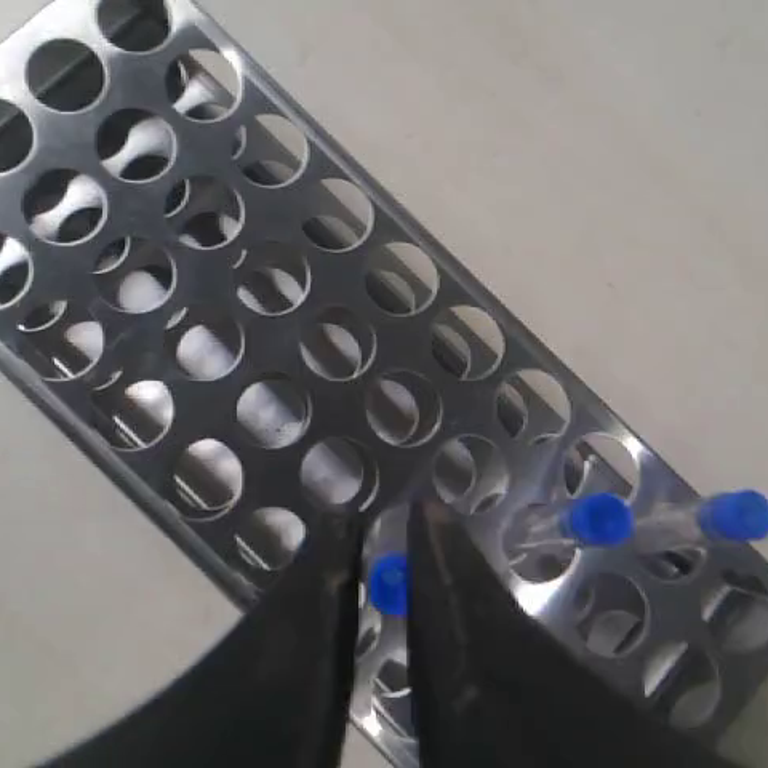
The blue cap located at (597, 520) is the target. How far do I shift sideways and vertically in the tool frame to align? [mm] 49 right, 29 down
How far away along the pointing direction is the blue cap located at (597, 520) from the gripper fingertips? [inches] 2
